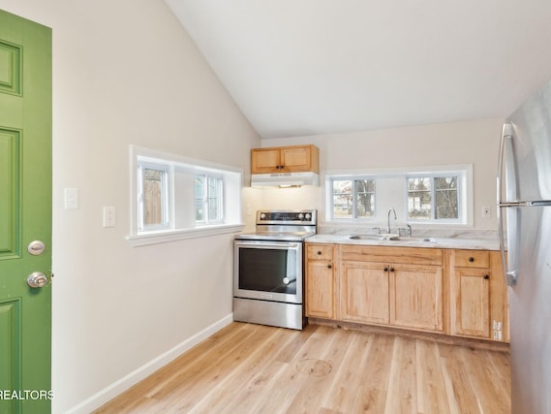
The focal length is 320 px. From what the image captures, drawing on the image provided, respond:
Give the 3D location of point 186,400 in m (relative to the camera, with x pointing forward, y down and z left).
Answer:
(1.99, 1.20, 0.55)

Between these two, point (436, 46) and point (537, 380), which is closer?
point (537, 380)

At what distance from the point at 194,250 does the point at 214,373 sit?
988 millimetres

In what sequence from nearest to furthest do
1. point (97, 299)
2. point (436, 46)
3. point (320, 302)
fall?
point (97, 299) < point (436, 46) < point (320, 302)

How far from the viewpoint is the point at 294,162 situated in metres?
3.60

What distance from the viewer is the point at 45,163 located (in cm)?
145

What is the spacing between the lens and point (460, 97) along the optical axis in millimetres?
2935

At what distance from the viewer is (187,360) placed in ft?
8.26

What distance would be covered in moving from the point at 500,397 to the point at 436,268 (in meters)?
1.03

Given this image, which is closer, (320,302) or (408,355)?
(408,355)

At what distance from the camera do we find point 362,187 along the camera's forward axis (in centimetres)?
374

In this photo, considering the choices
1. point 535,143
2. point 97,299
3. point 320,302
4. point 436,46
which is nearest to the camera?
point 535,143

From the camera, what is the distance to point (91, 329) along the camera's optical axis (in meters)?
1.89

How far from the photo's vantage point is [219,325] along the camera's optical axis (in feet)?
10.2

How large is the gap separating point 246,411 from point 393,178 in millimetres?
2684

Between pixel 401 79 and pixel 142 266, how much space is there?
2632 mm

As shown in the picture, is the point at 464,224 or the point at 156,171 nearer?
the point at 156,171

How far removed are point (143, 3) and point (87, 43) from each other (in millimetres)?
655

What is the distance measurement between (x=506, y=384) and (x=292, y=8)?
9.93 feet

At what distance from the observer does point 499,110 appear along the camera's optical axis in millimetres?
3000

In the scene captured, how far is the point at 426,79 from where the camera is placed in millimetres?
2808

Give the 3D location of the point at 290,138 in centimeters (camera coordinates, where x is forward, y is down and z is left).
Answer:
(393, -84, -18)

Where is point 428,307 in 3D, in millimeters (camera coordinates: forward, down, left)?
(2824, 888, -1350)
